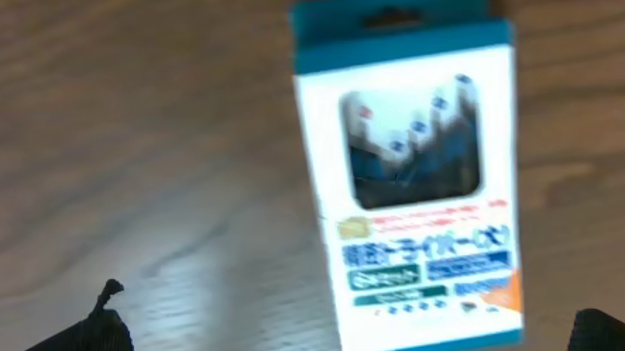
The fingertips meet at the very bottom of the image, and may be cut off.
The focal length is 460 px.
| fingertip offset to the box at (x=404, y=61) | 2.0 cm to the right; 4.3 cm up; 8.9 cm forward. |
